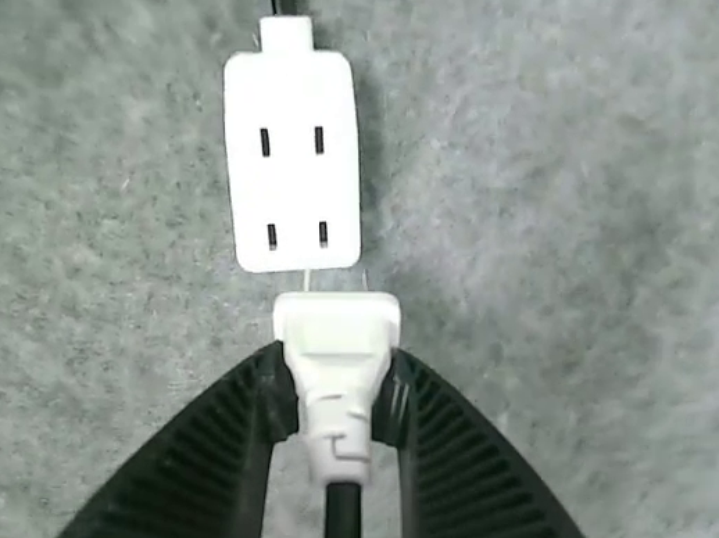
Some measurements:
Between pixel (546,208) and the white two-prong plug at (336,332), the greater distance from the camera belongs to pixel (546,208).
